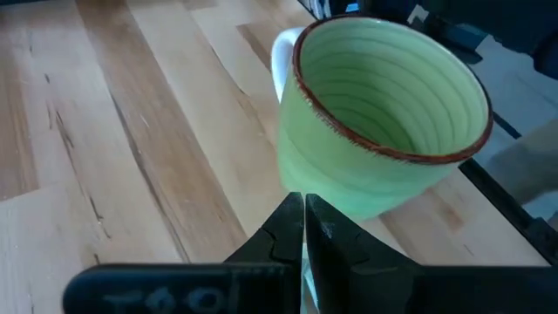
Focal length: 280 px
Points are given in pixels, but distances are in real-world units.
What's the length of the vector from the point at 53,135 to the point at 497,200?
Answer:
336 millimeters
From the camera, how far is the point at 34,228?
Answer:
161 millimeters
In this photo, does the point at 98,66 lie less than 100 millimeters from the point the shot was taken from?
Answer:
no
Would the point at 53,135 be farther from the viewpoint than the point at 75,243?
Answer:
yes
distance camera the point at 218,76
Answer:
251 millimeters
